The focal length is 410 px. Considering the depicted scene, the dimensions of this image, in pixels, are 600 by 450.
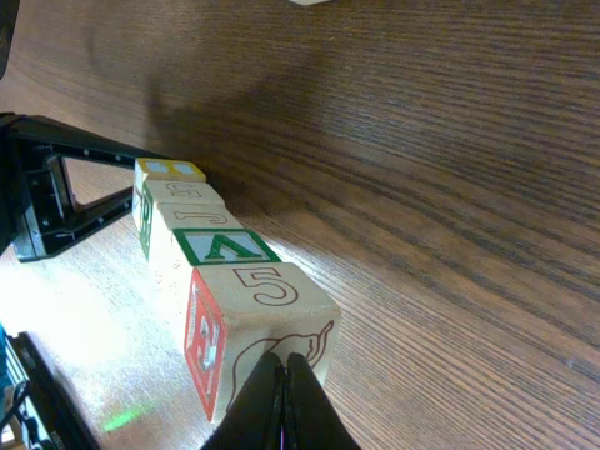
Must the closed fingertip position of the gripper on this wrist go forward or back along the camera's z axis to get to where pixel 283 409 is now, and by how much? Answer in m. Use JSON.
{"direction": "back", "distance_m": 0.017}

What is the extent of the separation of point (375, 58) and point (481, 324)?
9.6 centimetres

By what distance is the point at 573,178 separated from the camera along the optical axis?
11.0cm

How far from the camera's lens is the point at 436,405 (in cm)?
14.4

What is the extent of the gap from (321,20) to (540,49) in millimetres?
78

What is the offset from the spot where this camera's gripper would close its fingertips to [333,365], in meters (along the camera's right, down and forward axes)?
(0.019, 0.025, 0.078)

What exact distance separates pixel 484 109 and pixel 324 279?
8.7 centimetres

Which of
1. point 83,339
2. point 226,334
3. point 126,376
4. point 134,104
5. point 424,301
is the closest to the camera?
point 226,334

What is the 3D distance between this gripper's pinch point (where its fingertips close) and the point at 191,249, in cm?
4.6

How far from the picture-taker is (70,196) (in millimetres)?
213

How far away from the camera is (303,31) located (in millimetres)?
161

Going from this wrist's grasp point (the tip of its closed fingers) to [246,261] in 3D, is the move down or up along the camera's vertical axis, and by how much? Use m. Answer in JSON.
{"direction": "up", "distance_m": 0.024}

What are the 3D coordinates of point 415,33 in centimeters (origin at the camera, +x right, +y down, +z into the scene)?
(3.7, -6.2, 13.2)

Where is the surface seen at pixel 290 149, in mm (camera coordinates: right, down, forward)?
(-4, -32, 173)

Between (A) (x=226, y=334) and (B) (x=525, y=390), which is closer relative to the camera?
(A) (x=226, y=334)

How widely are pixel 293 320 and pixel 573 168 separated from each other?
8.4cm

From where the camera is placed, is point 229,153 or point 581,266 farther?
point 229,153

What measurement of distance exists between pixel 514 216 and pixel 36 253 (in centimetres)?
20.6

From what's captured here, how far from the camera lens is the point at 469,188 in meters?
0.128

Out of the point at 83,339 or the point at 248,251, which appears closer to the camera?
the point at 248,251

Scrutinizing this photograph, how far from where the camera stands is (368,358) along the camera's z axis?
0.527 feet

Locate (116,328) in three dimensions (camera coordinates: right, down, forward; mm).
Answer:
(-146, 82, 315)

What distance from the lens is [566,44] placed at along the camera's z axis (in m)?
0.107

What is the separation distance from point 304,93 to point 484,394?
0.126 meters

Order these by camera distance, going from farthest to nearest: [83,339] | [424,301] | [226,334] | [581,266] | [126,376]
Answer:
[83,339]
[126,376]
[424,301]
[581,266]
[226,334]

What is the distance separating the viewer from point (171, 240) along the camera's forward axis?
0.129 m

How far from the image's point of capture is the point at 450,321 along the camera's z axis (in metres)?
0.137
